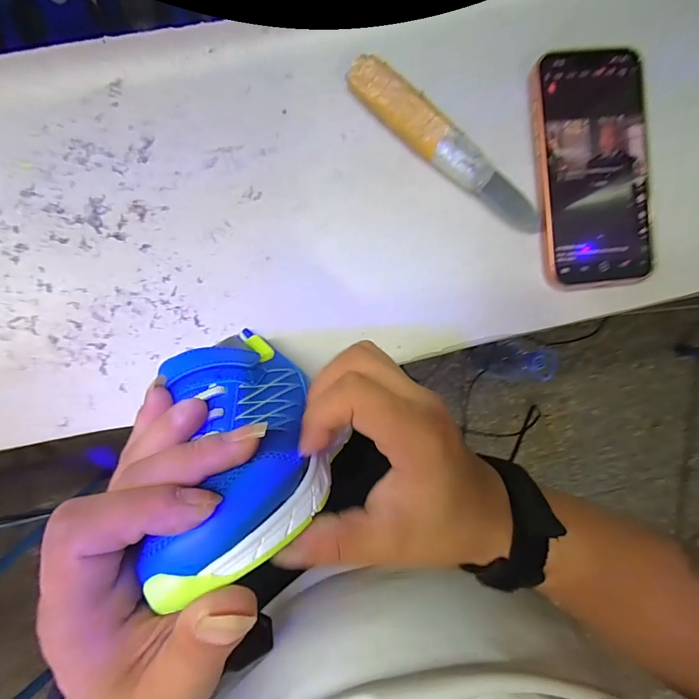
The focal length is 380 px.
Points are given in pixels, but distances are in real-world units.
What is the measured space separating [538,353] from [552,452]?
0.420 meters

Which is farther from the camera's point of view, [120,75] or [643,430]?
[643,430]

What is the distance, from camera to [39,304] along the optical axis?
26.2 centimetres

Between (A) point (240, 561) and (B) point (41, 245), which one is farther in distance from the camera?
(B) point (41, 245)

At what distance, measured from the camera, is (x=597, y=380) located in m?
1.045

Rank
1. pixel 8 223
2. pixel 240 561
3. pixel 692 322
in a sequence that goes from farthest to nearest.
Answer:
pixel 692 322 > pixel 8 223 > pixel 240 561

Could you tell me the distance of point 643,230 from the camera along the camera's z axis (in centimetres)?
27.6

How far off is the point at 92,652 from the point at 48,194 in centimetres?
27.7

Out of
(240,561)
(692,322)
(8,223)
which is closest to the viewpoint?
(240,561)

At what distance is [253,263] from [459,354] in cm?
83.8

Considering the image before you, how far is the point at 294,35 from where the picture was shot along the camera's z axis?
270mm

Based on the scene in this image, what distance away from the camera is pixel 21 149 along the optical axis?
0.840ft

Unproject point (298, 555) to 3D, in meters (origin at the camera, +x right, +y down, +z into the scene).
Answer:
(-0.021, 0.087, 0.160)

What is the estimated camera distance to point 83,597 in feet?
0.404

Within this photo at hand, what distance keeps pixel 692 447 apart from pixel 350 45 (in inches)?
52.62

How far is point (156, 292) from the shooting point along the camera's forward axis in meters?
0.268

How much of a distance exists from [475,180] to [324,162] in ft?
0.352

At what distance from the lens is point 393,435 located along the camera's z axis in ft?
0.548

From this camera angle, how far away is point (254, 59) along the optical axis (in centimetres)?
26.7

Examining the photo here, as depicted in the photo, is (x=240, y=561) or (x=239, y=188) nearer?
(x=240, y=561)

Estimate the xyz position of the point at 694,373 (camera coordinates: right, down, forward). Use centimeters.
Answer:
(97.3, 6.7, 106.7)

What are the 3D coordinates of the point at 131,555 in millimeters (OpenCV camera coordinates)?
(-82, 78, 142)

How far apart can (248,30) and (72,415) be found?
0.299 metres
